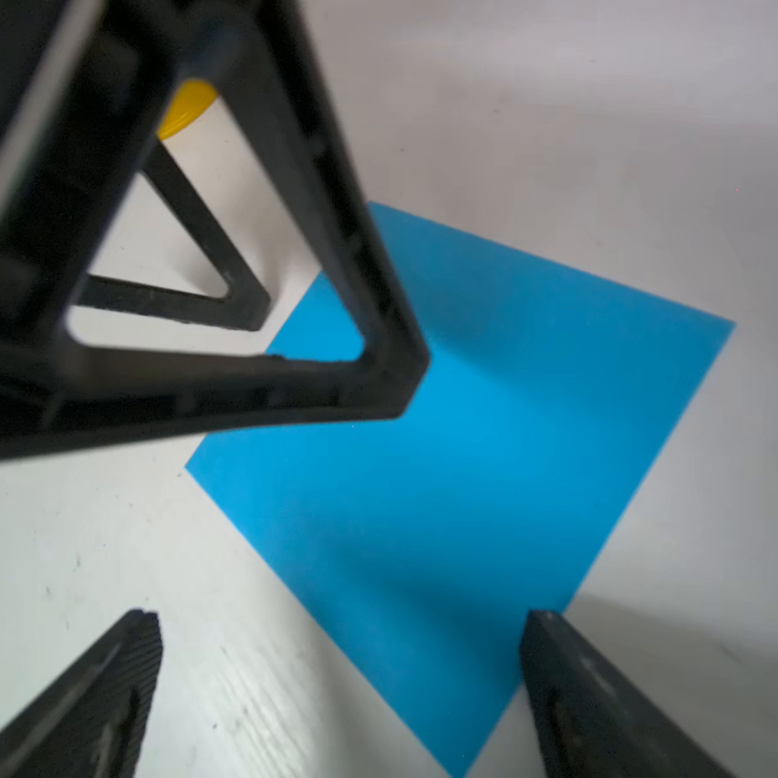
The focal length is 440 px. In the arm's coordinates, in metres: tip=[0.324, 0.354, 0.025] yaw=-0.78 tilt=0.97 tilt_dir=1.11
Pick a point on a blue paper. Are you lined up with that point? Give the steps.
Blue paper: pixel (433, 522)
Going straight down, the gripper lands at: (369, 631)
Offset right in the picture: about 0.019 m
Offset up in the picture: about 0.024 m
Picture right, in the arm's axes = (cos(yaw), sin(yaw)) = (cos(-0.78), sin(-0.78)) = (0.711, -0.703)
Picture up, in the arm's axes = (-sin(yaw), cos(yaw)) = (0.703, 0.711)
Move = offset right * picture right + offset up * picture up = 0.019 * (0.711, -0.703) + 0.024 * (0.703, 0.711) = (0.030, 0.004) m
New position = tip + move = (0.324, 0.354) + (0.030, 0.004) = (0.354, 0.358) m
Length of the move = sqrt(0.030^2 + 0.004^2) = 0.030 m
Lined up (within 0.02 m)? 0.030 >= 0.02, so no
